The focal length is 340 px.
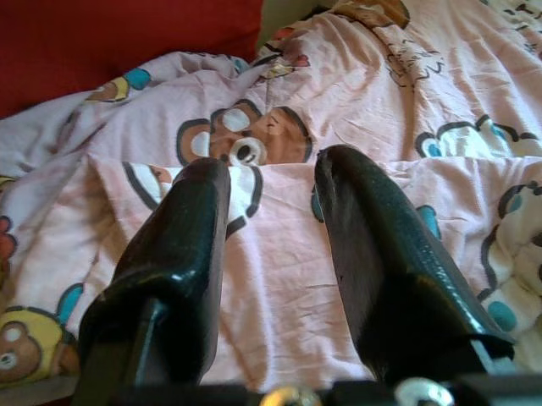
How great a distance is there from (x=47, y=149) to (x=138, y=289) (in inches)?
16.00

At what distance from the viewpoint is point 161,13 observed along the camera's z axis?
1.511 ft

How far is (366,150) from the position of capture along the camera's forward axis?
45.3 cm

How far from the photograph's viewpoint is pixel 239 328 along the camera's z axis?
11.85 inches

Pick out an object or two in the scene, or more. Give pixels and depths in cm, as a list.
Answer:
- quilt [279, 270]: 32.9 cm

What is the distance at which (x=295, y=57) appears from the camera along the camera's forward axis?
0.594 meters

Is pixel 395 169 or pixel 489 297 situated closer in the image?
pixel 489 297

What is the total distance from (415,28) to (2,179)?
0.714 metres

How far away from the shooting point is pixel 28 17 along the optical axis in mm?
342

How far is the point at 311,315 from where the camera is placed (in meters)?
0.314

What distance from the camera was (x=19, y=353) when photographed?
0.266 meters

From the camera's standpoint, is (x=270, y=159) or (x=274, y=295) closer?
(x=274, y=295)

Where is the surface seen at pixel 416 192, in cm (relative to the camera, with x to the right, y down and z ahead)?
(16.8, -0.9, 37.9)

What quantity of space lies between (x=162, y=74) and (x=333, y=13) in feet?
1.482

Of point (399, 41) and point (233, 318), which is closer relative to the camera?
point (233, 318)

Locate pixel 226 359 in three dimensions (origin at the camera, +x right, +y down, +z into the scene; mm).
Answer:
(-36, 139, 294)

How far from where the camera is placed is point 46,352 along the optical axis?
0.890ft

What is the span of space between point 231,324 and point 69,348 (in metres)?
0.134
